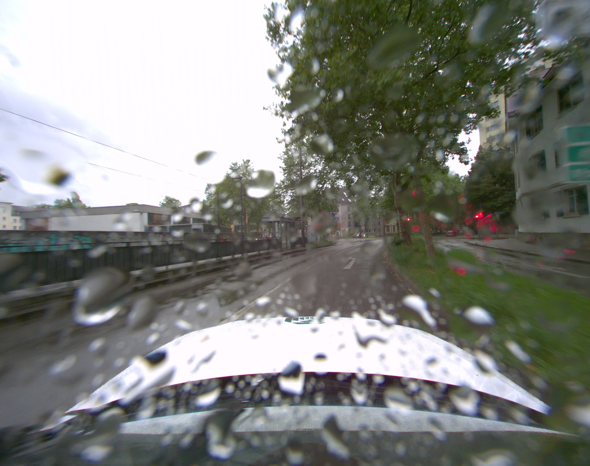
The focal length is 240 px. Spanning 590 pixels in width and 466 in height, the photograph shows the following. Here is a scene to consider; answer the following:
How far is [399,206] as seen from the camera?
49.9ft

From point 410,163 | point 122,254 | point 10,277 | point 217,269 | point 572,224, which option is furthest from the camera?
point 572,224

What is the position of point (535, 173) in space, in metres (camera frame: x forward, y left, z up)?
(2.69, -2.79, 0.68)

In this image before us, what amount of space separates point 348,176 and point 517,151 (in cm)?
2278

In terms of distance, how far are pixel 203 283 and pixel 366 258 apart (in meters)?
7.55

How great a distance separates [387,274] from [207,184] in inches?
2316

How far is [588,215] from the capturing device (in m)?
12.1

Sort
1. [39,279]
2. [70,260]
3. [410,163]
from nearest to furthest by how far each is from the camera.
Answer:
[39,279]
[70,260]
[410,163]

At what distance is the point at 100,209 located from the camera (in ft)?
86.2

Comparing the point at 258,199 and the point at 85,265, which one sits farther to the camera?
the point at 258,199

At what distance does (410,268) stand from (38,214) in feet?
125

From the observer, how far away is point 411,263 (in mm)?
7676

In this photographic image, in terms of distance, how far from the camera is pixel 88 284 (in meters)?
6.01

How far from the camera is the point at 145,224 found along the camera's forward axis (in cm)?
2566

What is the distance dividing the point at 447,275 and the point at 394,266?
283cm

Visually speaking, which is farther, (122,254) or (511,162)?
(122,254)

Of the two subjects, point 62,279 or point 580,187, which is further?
point 580,187

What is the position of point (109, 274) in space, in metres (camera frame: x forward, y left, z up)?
(6.89, 5.17, -1.12)

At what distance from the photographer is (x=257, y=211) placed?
170 feet

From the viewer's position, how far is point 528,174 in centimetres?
272

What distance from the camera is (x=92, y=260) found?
627 cm

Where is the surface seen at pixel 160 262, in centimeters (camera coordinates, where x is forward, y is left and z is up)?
(827, 454, -98)

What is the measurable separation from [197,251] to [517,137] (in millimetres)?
10080
